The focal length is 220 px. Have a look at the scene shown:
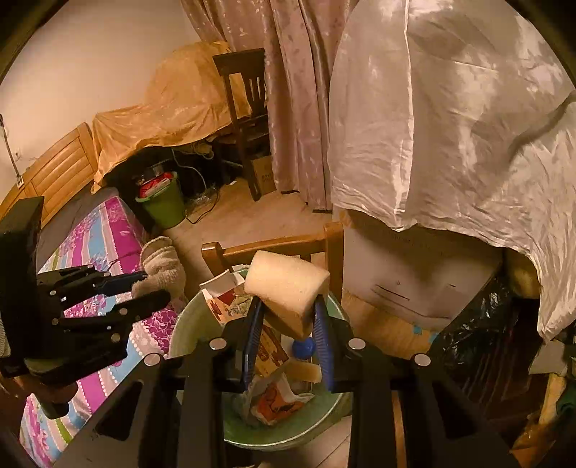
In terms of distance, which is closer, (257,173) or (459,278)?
(459,278)

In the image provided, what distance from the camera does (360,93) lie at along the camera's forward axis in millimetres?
308

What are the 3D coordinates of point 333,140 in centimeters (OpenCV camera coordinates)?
(18.2, -40.9, 78.3)

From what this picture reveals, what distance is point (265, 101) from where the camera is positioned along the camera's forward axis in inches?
43.29

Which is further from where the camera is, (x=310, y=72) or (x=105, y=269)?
(x=310, y=72)

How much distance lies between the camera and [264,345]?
0.989 feet

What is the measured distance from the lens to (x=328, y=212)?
1274mm

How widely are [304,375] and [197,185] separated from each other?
5.005ft

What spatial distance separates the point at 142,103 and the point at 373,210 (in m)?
1.93

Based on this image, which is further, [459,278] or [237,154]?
[237,154]

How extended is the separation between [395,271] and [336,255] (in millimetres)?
337

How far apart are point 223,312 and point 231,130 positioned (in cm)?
132.2

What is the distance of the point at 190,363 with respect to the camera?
0.07 meters

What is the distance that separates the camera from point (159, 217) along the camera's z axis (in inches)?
52.75

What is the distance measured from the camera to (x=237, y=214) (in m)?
1.41

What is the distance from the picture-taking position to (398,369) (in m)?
0.06

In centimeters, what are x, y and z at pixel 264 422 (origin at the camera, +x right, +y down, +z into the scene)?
(-3.5, 26.6, 25.3)

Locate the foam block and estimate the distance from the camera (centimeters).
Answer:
[288, 288], 11.5 centimeters
